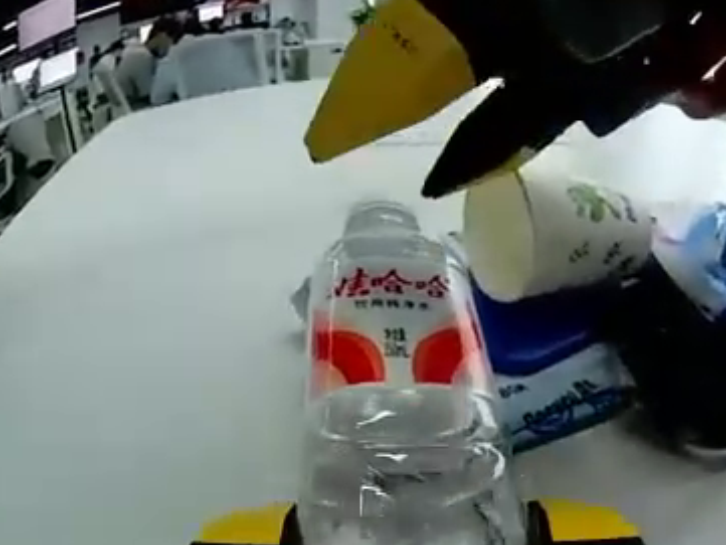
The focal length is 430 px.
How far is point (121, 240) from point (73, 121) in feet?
11.57

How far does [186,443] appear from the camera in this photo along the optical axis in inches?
5.84

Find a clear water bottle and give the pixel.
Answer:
(401, 475)

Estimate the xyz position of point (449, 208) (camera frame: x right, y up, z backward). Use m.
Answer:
(0.064, 0.049, -0.312)

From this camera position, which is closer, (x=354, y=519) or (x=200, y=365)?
(x=354, y=519)

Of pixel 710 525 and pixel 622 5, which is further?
pixel 710 525

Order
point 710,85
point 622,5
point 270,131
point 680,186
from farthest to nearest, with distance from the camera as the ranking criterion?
point 270,131 > point 680,186 > point 710,85 > point 622,5

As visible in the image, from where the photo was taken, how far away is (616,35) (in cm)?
6.9

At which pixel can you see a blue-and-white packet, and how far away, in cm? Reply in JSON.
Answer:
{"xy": [552, 377], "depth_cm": 16.3}

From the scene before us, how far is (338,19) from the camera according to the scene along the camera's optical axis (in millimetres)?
4442

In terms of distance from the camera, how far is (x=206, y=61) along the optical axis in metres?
1.82

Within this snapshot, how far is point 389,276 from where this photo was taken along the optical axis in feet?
0.41

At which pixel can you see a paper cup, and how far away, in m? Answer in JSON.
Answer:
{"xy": [552, 228], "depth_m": 0.170}

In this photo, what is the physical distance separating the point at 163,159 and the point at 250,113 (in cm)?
21.7

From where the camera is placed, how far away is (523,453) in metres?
0.14

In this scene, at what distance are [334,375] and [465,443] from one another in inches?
1.45

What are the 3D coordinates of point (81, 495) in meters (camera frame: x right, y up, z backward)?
(-0.115, -0.082, -0.124)

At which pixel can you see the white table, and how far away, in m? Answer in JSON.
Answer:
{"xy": [119, 314], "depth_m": 0.220}

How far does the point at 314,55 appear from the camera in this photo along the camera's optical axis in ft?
9.26

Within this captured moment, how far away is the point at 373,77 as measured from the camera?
91mm

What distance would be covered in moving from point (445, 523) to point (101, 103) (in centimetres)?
503.7
